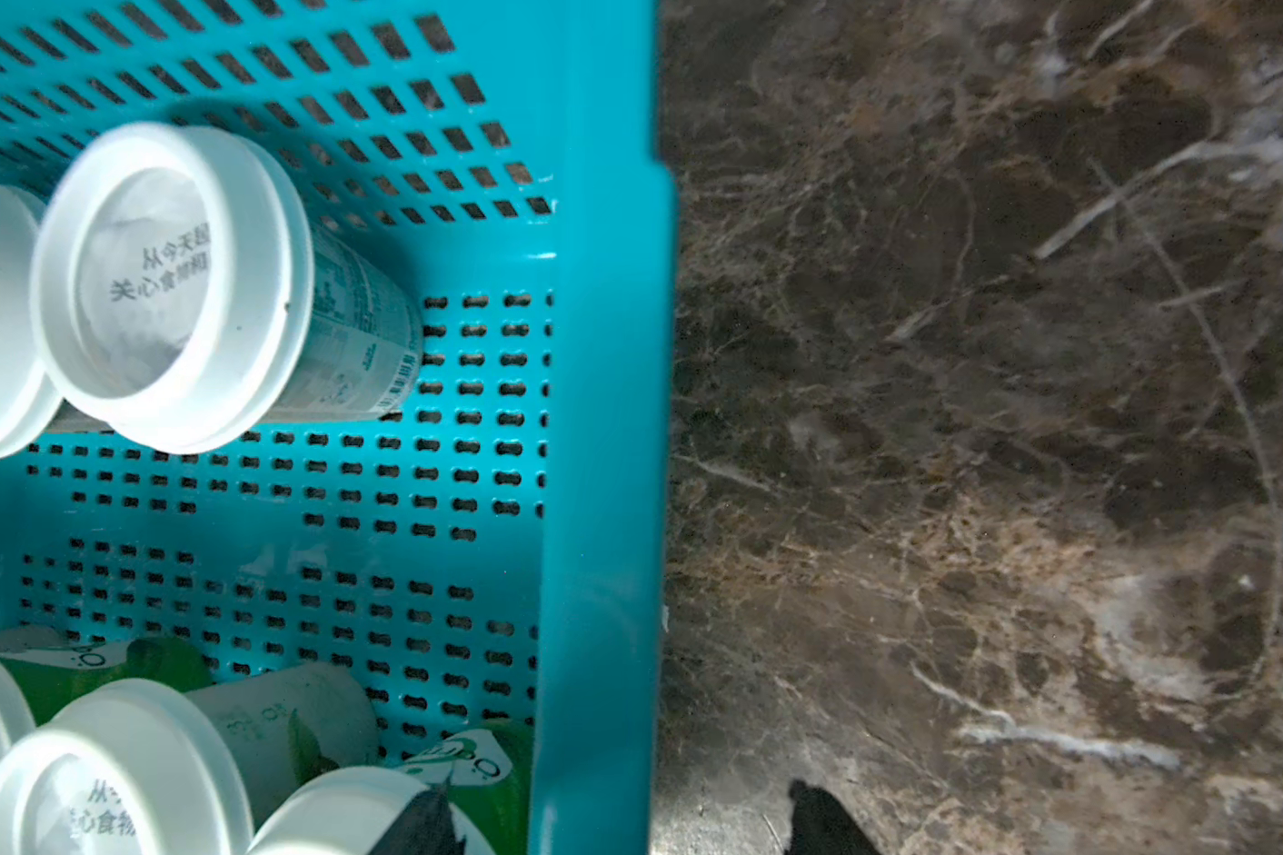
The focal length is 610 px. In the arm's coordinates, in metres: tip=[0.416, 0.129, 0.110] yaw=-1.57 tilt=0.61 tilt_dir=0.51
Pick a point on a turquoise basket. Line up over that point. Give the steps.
Turquoise basket: pixel (425, 49)
Going straight down, the gripper lands at: (617, 812)
Offset right in the image: about -0.044 m
Offset up in the image: about 0.130 m
Image right, in the arm's axes = (cos(yaw), sin(yaw)) = (cos(-1.57), sin(-1.57)) = (0.001, -1.000)
Image up, in the arm's axes = (-sin(yaw), cos(yaw)) = (1.000, 0.001)
Move = offset right * image right + offset up * image up = -0.044 * (0.001, -1.000) + 0.130 * (1.000, 0.001) = (0.130, 0.044) m
New position = tip + move = (0.416, 0.129) + (0.130, 0.044) = (0.546, 0.173) m
Distance to move = sqrt(0.130^2 + 0.044^2) = 0.137 m
Lined up before moving (within 0.02 m)? 0.137 >= 0.02, so no
